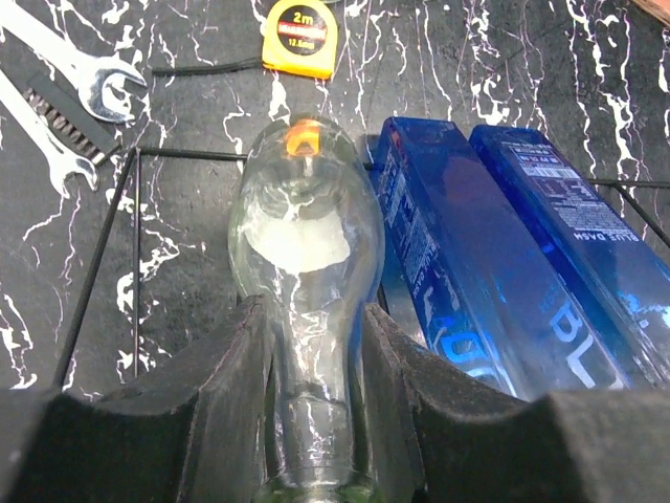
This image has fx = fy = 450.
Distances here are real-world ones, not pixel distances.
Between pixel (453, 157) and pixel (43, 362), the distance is 34 centimeters.
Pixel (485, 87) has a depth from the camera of 40 centimeters.
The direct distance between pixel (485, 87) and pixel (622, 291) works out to 24 centimeters.
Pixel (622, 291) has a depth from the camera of 23 centimeters.
